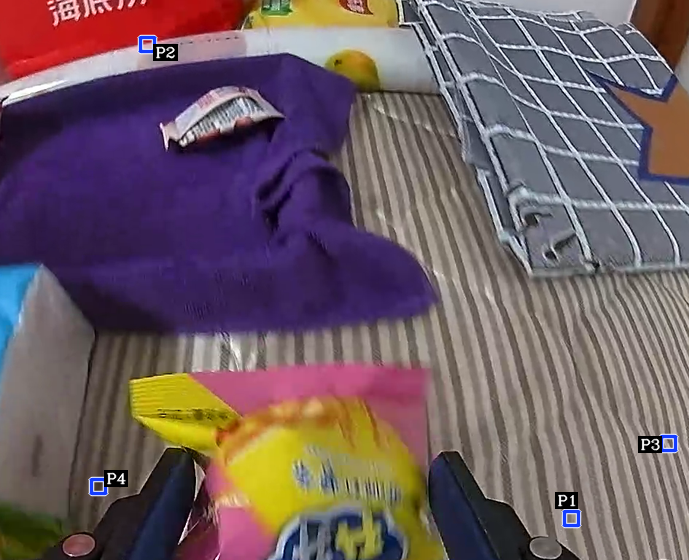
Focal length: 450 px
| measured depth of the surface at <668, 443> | 16.3 cm |
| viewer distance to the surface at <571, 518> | 14.2 cm |
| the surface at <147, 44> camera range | 29.7 cm |
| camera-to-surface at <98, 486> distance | 13.9 cm |
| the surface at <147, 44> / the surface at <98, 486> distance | 31.8 cm |
